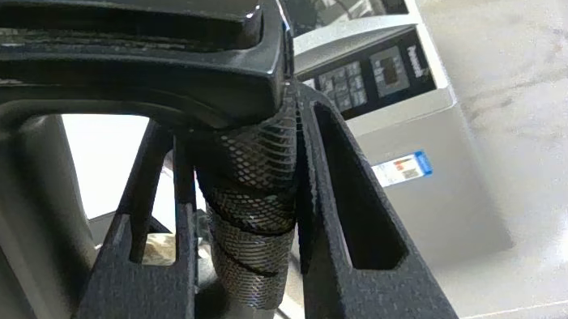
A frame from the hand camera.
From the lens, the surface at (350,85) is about 589mm away.
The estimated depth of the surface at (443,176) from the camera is 642mm.
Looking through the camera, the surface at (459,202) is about 684mm away.
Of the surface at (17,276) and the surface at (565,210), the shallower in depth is the surface at (17,276).
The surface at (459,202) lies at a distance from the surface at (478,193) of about 25mm.
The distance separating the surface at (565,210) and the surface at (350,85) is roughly 391mm.
